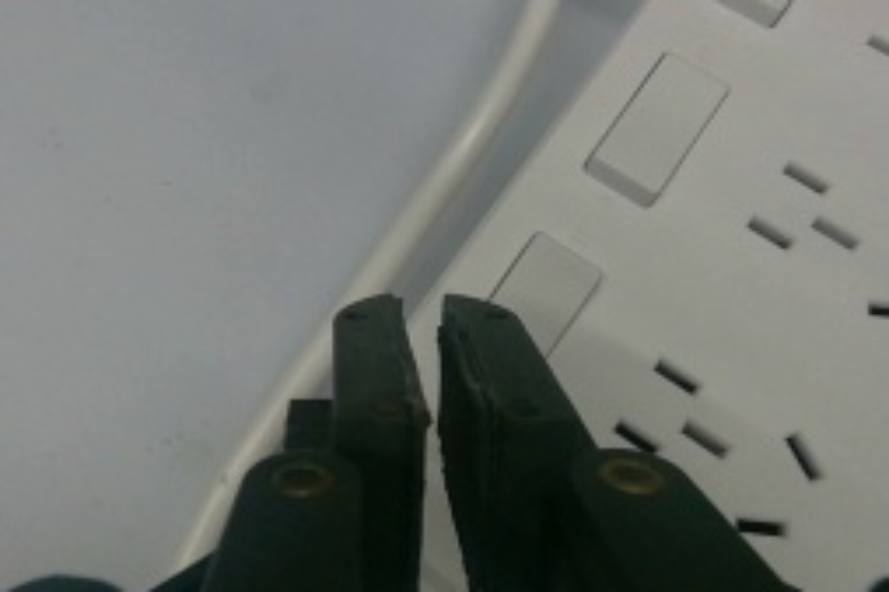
Q1. To get rid of the switch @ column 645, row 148 with a single half-width crop, which side should I cut away, left or right?
A1. right

Q2. Sliding the camera sideways to centre the switch, which way should it move, right or left?
A2. right

Q3. Would the right arm have the shorter reach to the white rectangular plastic power strip, if arms stood at the photo's left and right edges?
A3. yes

